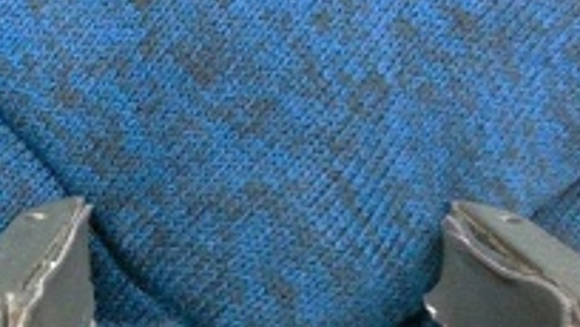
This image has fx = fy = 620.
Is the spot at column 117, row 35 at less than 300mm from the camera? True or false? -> true
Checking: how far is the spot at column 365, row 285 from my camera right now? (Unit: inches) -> 3.9in
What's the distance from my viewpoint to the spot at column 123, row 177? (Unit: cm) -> 11.6cm
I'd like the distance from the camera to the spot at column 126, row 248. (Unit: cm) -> 10.6cm
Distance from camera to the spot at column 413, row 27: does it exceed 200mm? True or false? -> false
